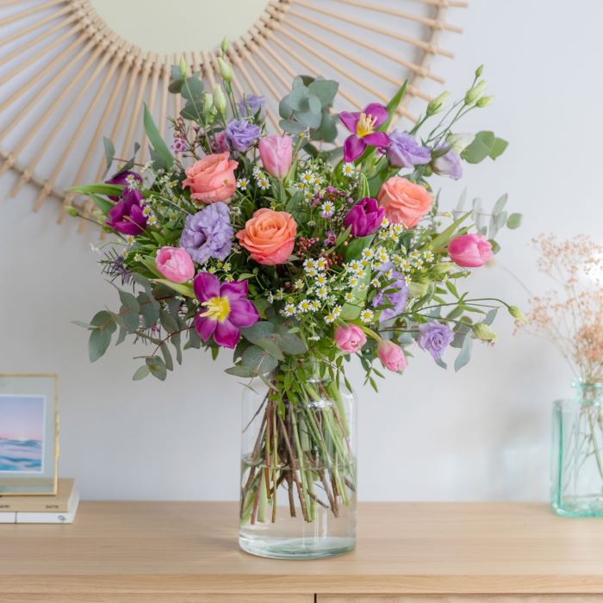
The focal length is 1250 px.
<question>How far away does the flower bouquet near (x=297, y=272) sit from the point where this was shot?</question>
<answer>About 1340 millimeters.</answer>
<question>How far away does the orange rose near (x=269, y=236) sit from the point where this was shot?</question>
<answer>About 1262 millimeters.</answer>
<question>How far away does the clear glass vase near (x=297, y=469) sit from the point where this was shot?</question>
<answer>About 1400 millimeters.</answer>
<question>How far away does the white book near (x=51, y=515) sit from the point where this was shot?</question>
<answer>About 1502 millimeters.</answer>
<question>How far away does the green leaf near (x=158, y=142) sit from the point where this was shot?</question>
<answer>About 1407 millimeters.</answer>
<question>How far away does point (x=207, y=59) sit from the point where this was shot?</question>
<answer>About 1628 millimeters.</answer>
